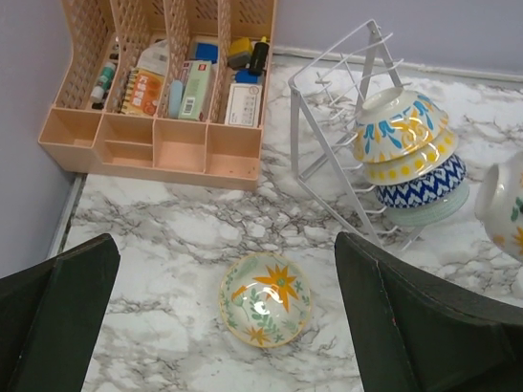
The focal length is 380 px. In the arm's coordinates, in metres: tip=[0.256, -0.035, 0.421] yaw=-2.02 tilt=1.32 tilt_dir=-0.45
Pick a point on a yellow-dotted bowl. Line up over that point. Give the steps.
Yellow-dotted bowl: pixel (399, 170)
Going straight down, the gripper lands at: (237, 331)
Error right in the picture ≈ 0.195 m
Error up in the picture ≈ 0.172 m
Picture right, in the arm's axes = (cos(yaw), sin(yaw)) = (cos(-2.02), sin(-2.02)) = (-0.434, -0.901)
Picture up, in the arm's axes = (-sin(yaw), cos(yaw)) = (0.901, -0.434)
Move = error right × picture right + error up × picture up = 0.195 × (-0.434, -0.901) + 0.172 × (0.901, -0.434) = (0.070, -0.250) m
Goal = tip + move = (0.256, -0.035) + (0.070, -0.250) = (0.326, -0.285) m
Distance to move = √(0.070² + (-0.250)²) = 0.260 m
Already lined up (within 0.02 m)? 0.260 ≥ 0.02, so no
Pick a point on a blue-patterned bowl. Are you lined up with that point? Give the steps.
Blue-patterned bowl: pixel (428, 188)
Going straight down, the gripper lands at: (237, 331)
Error right in the picture ≈ 0.233 m
Error up in the picture ≈ 0.154 m
Picture right, in the arm's axes = (cos(yaw), sin(yaw)) = (cos(-2.02), sin(-2.02)) = (-0.434, -0.901)
Picture up, in the arm's axes = (-sin(yaw), cos(yaw)) = (0.901, -0.434)
Move = error right × picture right + error up × picture up = 0.233 × (-0.434, -0.901) + 0.154 × (0.901, -0.434) = (0.038, -0.277) m
Goal = tip + move = (0.256, -0.035) + (0.038, -0.277) = (0.294, -0.312) m
Distance to move = √(0.038² + (-0.277)²) = 0.280 m
Lined up (within 0.02 m)? 0.280 ≥ 0.02, so no
